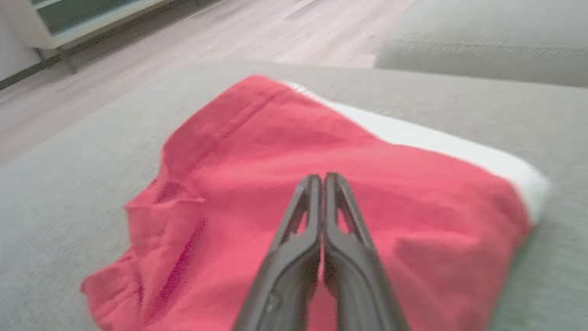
Input: Ranking the point at (477,122) and the red garment seen at (225,179) by distance from the camera, which comes out farther? Answer in a sentence.
Output: Checking the point at (477,122) against the red garment seen at (225,179), the farther from the camera turns out to be the point at (477,122).
Input: Ranking the point at (18,54) and the point at (46,185) by distance from the camera, which comes out farther? Answer in a sentence.
Output: Checking the point at (18,54) against the point at (46,185), the farther from the camera turns out to be the point at (18,54).
Input: Ranking the point at (510,305) and the point at (389,1) by distance from the camera, which comes out farther? Answer in a sentence.
Output: Checking the point at (510,305) against the point at (389,1), the farther from the camera turns out to be the point at (389,1).
Input: Ranking the point at (351,43) and the point at (346,127) by distance from the camera, which comes out farther? Answer in a sentence.
Output: Checking the point at (351,43) against the point at (346,127), the farther from the camera turns out to be the point at (351,43).
Input: Kindly provide the distance between the red garment seen at (225,179) and the point at (477,122). Answer in a sentence.
Output: The actual distance between the red garment seen at (225,179) and the point at (477,122) is close to 18.5 cm.
Input: Work out how far the point at (351,43) is from the point at (346,127). Answer in a sentence.
Output: The point at (351,43) and the point at (346,127) sit about 132.0 cm from each other.
Input: Could you work out the distance between the point at (389,1) and the point at (46,185)? Answer in a sentence.
Output: From the point at (389,1) to the point at (46,185) it is 170.9 cm.
